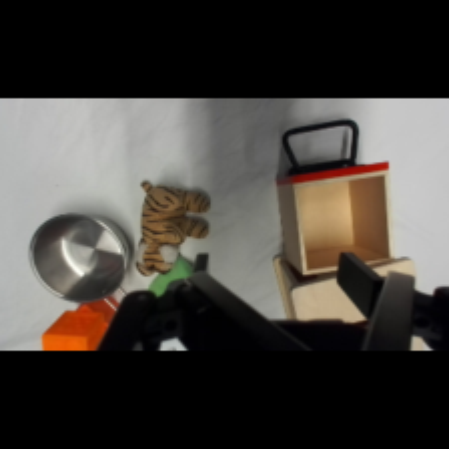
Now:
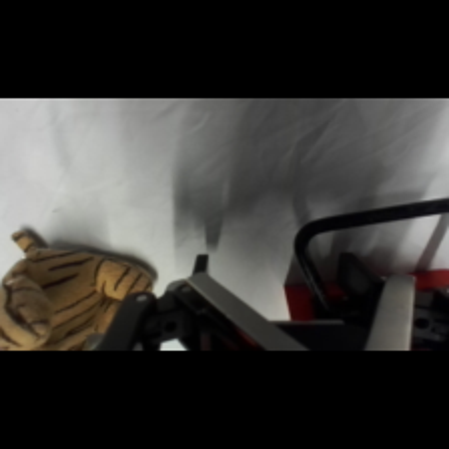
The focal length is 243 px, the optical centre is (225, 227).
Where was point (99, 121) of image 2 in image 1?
[187, 126]
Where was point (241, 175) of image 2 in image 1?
[248, 145]
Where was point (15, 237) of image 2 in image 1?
[142, 184]
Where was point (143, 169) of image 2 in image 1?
[205, 146]
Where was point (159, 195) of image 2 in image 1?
[212, 157]
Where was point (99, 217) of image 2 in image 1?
[182, 171]
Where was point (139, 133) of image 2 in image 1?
[204, 130]
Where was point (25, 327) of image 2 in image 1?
[175, 196]
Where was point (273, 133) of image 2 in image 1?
[260, 126]
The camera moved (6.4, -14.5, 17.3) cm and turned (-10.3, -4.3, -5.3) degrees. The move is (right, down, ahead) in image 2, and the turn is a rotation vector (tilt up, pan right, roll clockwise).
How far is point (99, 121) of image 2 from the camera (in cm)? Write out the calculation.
In image 1: (187, 126)
Lens distortion: small
Corrected for the turn = (187, 126) rotated by (10.3, 4.3, 5.3) degrees = (215, 68)
Shift in x = 215 − 99 = 116 px
Pixels from centre = 215 − 225 = -10 px
Depth = (focal length × move right − pixels from centre × move ahead) ÷ shift = (243 × 6.4 − (-10) × 17.3) ÷ 116 = (1555.2 − (-173)) ÷ 116 = 1728.2 ÷ 116 = 14.9 cm
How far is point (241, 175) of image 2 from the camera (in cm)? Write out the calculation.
In image 1: (248, 145)
Lens distortion: small
Corrected for the turn = (248, 145) rotated by (10.3, 4.3, 5.3) degrees = (280, 95)
Shift in y = 95 − 175 = -80 px
Pixels from centre = 95 − 227 = -132 px
Depth = (focal length × move down − pixels from centre × move ahead) ÷ shift = (243 × (-14.5) − (-132) × 17.3) ÷ (-80) = (-3523.5 − (-2283.6)) ÷ (-80) = -1239.9 ÷ (-80) = 15.5 cm
